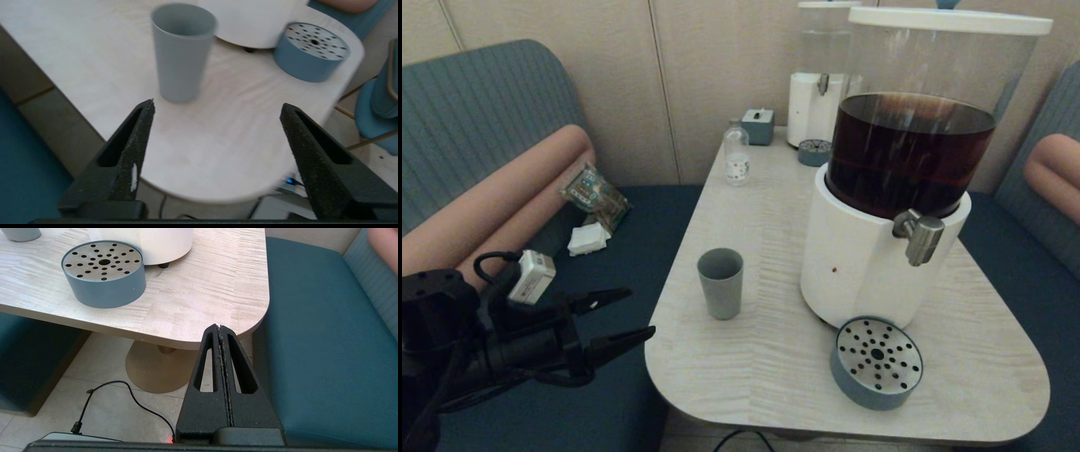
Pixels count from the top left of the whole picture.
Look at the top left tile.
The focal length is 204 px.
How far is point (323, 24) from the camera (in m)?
0.56
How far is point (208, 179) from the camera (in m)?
0.24
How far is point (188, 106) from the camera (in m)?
0.31
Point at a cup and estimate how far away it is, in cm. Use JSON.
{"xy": [182, 51], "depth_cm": 23.0}
